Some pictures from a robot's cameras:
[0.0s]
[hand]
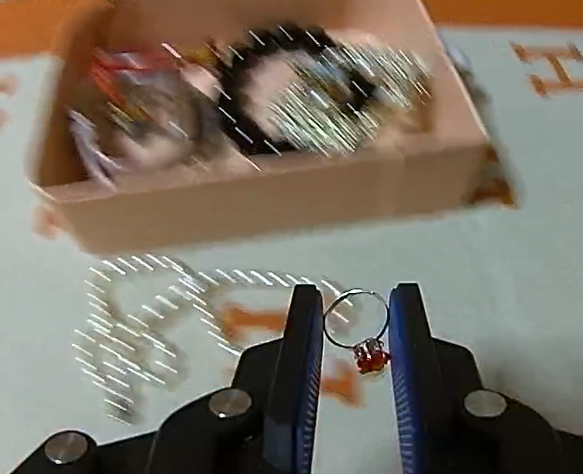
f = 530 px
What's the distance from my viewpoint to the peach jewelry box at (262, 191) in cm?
19.7
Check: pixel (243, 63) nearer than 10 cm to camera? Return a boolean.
False
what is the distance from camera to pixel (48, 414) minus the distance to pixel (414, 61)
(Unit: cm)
-4.6
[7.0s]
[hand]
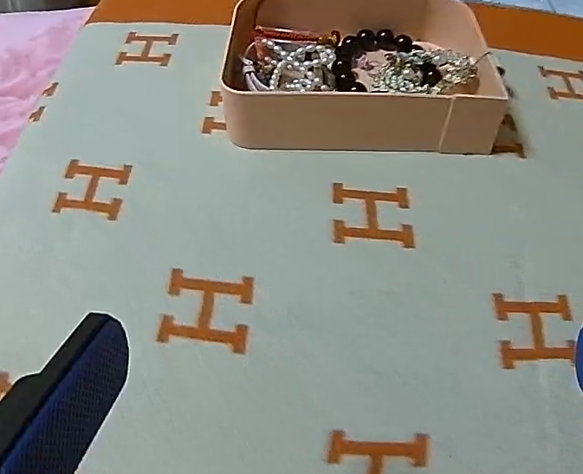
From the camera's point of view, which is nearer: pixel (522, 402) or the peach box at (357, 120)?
pixel (522, 402)
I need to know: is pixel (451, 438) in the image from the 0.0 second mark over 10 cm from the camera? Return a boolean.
False
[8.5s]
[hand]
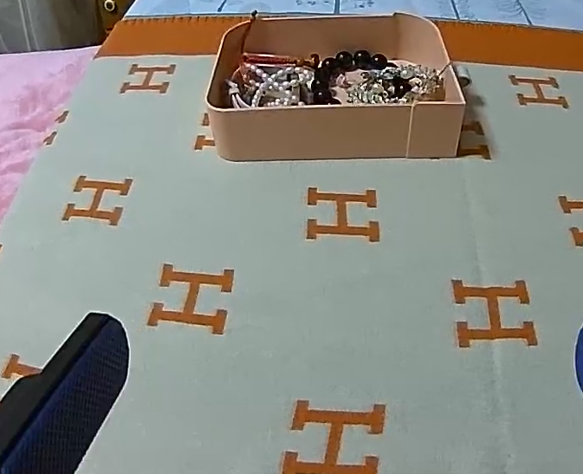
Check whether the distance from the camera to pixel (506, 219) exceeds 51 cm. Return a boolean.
False
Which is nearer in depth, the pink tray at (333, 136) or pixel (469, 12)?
pink tray at (333, 136)
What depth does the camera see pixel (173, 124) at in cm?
41.3
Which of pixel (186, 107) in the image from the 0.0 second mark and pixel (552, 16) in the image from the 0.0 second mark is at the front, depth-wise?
pixel (186, 107) in the image from the 0.0 second mark
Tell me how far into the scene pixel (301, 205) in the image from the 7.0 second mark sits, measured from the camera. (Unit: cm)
31.2
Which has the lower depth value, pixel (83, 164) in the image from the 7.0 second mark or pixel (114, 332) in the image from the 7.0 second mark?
pixel (114, 332) in the image from the 7.0 second mark
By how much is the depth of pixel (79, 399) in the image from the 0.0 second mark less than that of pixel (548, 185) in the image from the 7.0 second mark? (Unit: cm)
12.8
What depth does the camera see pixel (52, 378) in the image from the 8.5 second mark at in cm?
9.0
